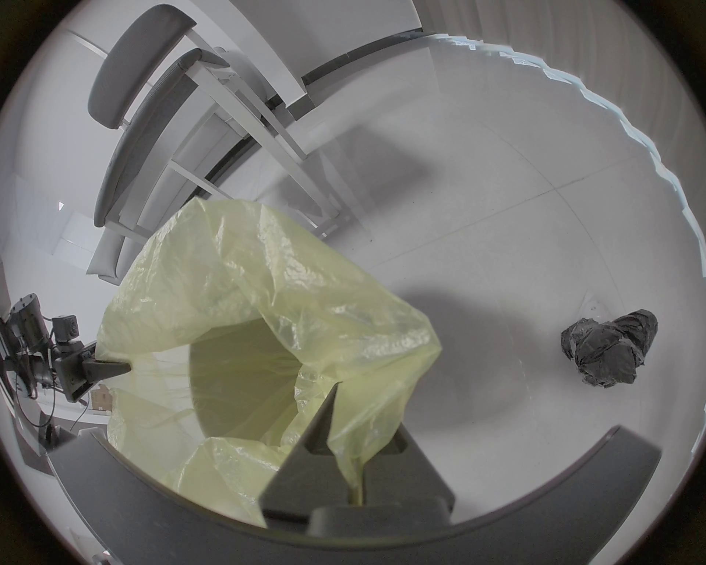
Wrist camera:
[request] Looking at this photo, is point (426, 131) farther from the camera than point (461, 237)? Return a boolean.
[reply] true
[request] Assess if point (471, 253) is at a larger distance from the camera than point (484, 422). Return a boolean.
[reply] true
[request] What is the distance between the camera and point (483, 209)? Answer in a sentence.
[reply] It's 316 millimeters away.
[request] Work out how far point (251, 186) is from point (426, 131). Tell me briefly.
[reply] Estimated: 761 millimeters.
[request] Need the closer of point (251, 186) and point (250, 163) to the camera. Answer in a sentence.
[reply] That's point (251, 186).
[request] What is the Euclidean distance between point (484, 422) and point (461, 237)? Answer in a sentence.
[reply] That's roughly 318 millimeters.
